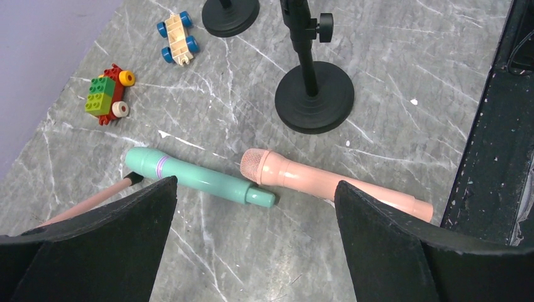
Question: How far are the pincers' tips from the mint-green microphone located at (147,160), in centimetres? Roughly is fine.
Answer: 30 centimetres

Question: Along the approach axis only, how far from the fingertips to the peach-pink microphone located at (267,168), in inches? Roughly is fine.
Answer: 5 inches

